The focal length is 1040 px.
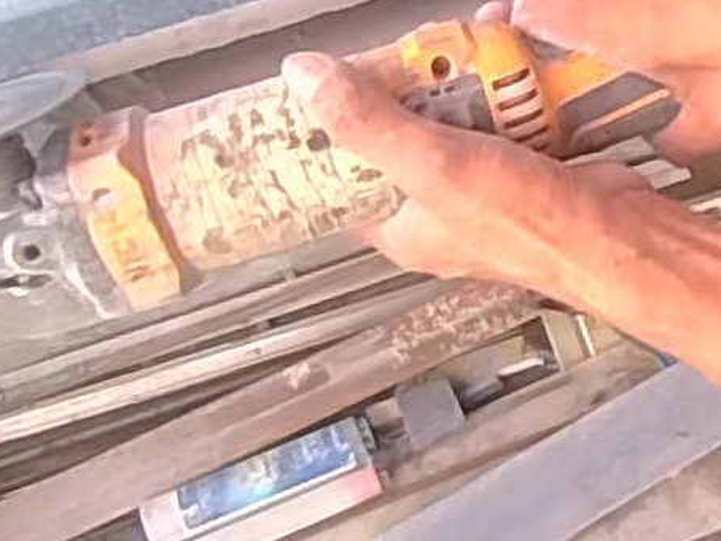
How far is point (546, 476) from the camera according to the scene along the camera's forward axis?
1.121 meters

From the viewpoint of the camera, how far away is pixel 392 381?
1215 millimetres

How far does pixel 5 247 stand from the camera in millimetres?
401

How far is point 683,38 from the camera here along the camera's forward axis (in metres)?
0.365

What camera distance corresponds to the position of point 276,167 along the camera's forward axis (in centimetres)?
39.4

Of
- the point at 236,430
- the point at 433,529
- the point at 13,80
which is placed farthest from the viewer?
the point at 236,430

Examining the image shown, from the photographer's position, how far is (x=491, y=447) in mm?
1165

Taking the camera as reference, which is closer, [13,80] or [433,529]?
[13,80]

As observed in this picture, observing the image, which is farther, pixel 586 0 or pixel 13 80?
pixel 13 80

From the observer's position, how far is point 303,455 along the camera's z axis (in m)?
1.153

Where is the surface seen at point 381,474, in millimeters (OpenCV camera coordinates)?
(24, 224, 1141)

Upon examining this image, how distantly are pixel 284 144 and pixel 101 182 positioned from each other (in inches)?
2.62

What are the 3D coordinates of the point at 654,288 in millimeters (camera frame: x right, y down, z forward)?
(102, 6, 351)

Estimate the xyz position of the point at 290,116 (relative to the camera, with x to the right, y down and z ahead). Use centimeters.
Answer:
(-2.5, -5.7, 39.4)

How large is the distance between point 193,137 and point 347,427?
0.796 meters

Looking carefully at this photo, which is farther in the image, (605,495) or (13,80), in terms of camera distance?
(605,495)

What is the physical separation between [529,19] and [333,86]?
84 millimetres

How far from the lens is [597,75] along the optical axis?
1.314 ft

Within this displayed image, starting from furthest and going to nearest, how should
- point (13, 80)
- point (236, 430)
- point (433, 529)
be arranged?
point (236, 430)
point (433, 529)
point (13, 80)

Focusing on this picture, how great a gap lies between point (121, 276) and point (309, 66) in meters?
0.106

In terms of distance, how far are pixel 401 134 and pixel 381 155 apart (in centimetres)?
1.1

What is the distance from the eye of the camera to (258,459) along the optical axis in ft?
3.801

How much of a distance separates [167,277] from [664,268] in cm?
18.5
